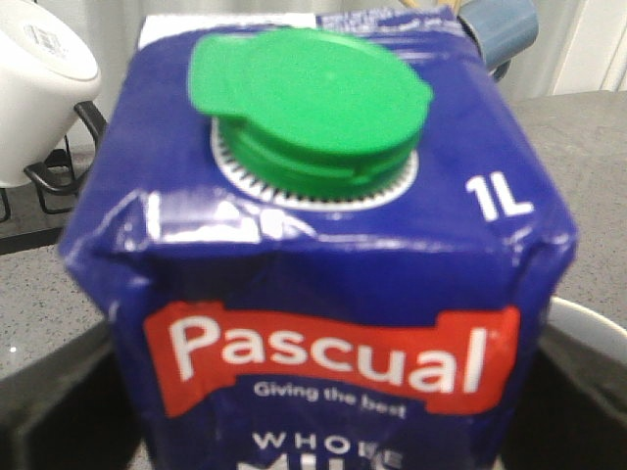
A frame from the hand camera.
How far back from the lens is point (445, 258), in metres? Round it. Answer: approximately 0.06 m
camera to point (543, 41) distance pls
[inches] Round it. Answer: approximately 29 in
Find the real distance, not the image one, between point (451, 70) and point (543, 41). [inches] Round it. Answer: approximately 30 in
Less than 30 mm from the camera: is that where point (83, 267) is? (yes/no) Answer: no
